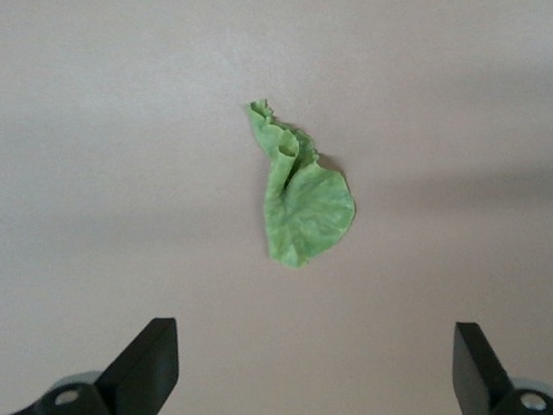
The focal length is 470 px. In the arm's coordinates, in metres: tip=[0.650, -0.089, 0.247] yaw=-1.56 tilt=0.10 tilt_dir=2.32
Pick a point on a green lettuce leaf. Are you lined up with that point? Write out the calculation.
Green lettuce leaf: pixel (309, 200)
Going straight down, the gripper lands at: (355, 194)
Offset right in the image ≈ -0.040 m
Offset up in the image ≈ -0.004 m
Image right, in the arm's axes = (cos(yaw), sin(yaw)) = (cos(-1.56), sin(-1.56)) = (0.011, -1.000)
Image up, in the arm's axes = (-sin(yaw), cos(yaw)) = (1.000, 0.011)
Move = offset right × image right + offset up × image up = -0.040 × (0.011, -1.000) + (-0.004) × (1.000, 0.011) = (-0.004, 0.040) m
Target = tip + move = (0.650, -0.089) + (-0.004, 0.040) = (0.646, -0.049) m
Length of the move = √((-0.004)² + 0.040²) = 0.040 m
Lined up (within 0.02 m)? 0.040 ≥ 0.02, so no
